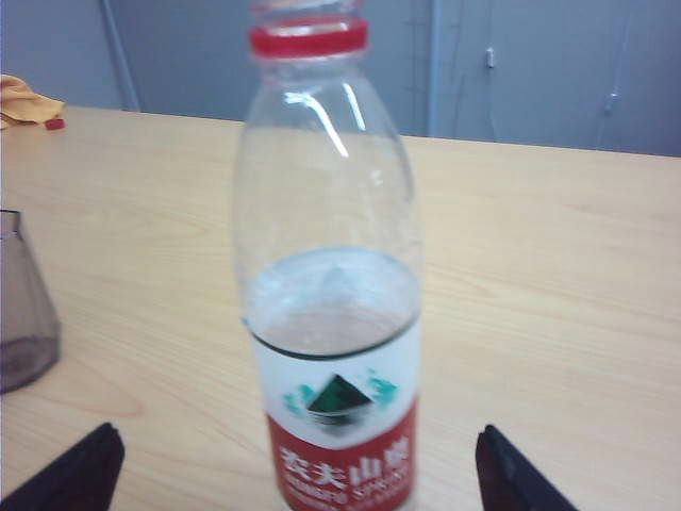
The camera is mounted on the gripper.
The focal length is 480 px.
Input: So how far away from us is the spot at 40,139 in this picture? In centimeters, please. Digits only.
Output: 84
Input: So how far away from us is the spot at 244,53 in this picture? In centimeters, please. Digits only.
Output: 205
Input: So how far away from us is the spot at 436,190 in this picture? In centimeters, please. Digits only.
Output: 56
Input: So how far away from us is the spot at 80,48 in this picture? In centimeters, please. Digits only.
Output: 224
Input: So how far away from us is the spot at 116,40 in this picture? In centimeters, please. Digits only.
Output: 233
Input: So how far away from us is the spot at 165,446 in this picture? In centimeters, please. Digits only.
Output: 27
